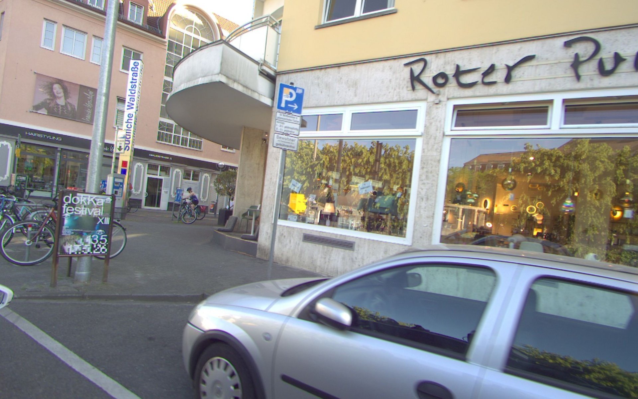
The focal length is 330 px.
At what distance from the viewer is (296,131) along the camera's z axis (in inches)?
205

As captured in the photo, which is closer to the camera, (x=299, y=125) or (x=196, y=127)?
(x=299, y=125)

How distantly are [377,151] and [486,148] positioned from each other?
4.40m

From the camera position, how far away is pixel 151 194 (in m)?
26.4

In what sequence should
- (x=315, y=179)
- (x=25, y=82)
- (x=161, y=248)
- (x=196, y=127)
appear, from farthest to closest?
(x=25, y=82) > (x=196, y=127) > (x=315, y=179) > (x=161, y=248)

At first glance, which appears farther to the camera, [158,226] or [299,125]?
[158,226]

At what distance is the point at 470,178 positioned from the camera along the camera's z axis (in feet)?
31.4

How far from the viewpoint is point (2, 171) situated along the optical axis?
57.6 feet

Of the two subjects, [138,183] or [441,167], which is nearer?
[441,167]

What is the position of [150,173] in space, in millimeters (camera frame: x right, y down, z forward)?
(-11678, -2306, 22518)

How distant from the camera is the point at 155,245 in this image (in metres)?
8.43

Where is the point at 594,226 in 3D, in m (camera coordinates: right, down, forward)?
(7.29, 0.46, 8.72)

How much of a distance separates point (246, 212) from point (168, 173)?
1558 centimetres

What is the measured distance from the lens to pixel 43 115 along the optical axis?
60.7 ft

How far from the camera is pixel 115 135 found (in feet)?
35.3

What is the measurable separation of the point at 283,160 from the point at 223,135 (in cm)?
563

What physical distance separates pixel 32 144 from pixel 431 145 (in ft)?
72.3

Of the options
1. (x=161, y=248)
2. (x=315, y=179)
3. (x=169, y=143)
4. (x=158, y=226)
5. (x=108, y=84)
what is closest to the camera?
(x=108, y=84)

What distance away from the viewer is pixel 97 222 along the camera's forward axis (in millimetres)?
4742

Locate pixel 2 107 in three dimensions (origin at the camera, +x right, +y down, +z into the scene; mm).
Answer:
(-16954, -5152, 17498)

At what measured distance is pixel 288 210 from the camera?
26.4 feet

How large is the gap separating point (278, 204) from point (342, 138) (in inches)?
83.1

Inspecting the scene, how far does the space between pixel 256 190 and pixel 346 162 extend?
26.3 feet
